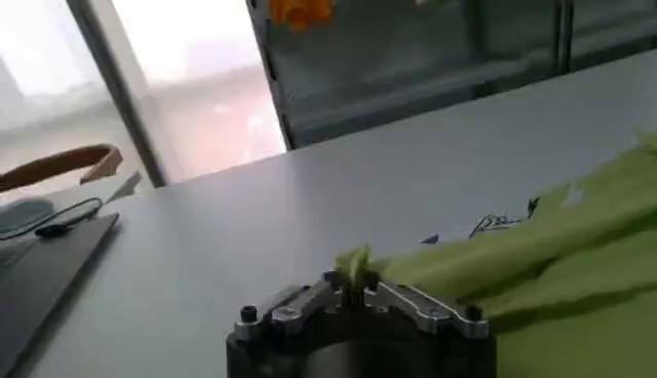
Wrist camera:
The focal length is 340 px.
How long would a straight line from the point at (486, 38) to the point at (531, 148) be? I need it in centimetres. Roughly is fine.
I get 131 centimetres.
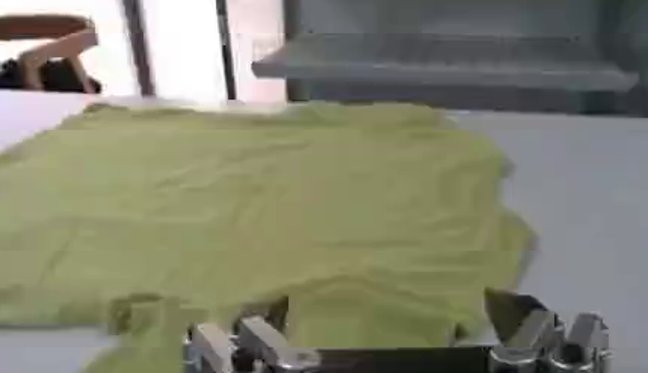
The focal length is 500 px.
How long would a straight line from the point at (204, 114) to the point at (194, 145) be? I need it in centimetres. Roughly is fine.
I get 11 centimetres.
